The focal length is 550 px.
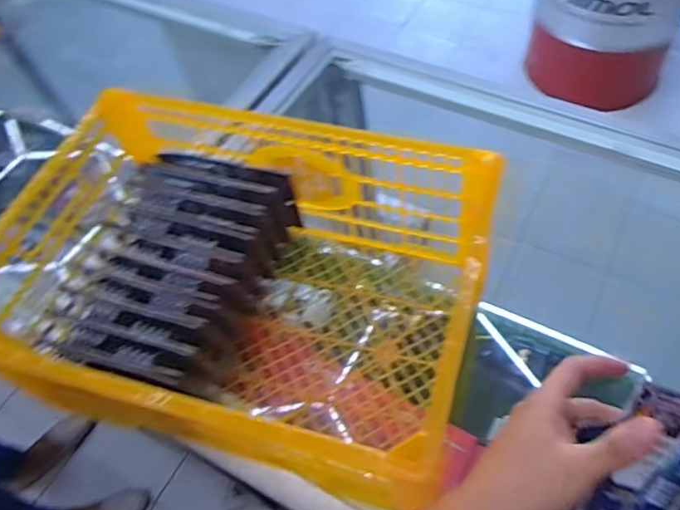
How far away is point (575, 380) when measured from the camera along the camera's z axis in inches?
15.37

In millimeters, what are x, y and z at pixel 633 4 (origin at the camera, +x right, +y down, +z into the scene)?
(926, -791, 1593)

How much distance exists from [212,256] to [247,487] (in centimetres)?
109.4

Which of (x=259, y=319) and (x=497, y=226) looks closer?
(x=259, y=319)

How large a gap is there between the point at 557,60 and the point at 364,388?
6.140 ft

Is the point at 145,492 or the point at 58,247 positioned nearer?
the point at 58,247

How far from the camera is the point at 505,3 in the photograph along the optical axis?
7.421 feet

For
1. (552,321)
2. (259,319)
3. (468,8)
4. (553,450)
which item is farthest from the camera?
(468,8)

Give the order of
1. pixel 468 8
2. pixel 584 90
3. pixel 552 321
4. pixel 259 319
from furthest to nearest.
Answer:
pixel 468 8 → pixel 584 90 → pixel 552 321 → pixel 259 319

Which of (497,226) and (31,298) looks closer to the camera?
(31,298)

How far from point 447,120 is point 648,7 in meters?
0.726

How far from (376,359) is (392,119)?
4.645 feet

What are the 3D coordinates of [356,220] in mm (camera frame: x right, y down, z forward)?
(21, -40, 620)

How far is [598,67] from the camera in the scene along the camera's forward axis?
189.5 cm

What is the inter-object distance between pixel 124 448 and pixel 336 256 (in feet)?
3.937

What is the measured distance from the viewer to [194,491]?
1.507 meters

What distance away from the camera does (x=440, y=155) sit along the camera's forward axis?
0.497 meters

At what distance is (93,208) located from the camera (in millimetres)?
595

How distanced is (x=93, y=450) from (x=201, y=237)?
4.141 feet

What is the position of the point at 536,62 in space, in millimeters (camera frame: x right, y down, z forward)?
(779, -763, 2061)

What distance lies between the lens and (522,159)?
179.0 centimetres

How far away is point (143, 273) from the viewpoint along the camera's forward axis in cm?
56.2

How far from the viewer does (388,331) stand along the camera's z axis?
594 millimetres
